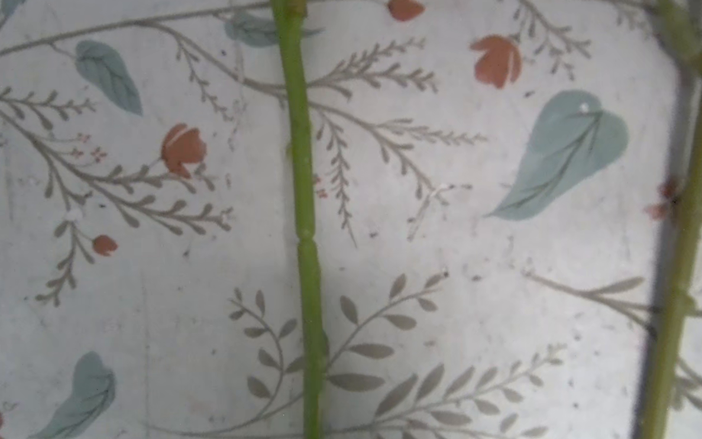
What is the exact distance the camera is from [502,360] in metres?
0.09

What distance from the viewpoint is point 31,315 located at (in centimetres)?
9.4

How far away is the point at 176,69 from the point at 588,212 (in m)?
0.10

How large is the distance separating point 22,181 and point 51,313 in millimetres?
33

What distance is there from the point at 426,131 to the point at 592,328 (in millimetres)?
57

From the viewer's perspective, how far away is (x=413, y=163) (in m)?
0.10

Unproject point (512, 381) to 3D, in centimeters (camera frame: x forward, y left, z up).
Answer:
(9.4, -3.7, -3.6)

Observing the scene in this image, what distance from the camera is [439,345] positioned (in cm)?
9.4

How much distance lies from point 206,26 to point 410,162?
59 mm

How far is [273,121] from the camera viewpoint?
0.10 meters

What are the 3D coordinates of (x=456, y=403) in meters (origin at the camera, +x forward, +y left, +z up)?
(0.093, -0.025, -0.041)

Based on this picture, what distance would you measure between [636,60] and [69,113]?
13.6 cm

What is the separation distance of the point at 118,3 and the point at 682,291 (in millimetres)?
148

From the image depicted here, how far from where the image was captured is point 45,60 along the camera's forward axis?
0.330 ft

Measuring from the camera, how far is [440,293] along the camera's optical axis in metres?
0.10

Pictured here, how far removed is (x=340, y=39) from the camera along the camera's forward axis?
101 mm

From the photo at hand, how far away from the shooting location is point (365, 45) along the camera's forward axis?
3.99 inches

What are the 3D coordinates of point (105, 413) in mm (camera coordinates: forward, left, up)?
(92, 63, -47)
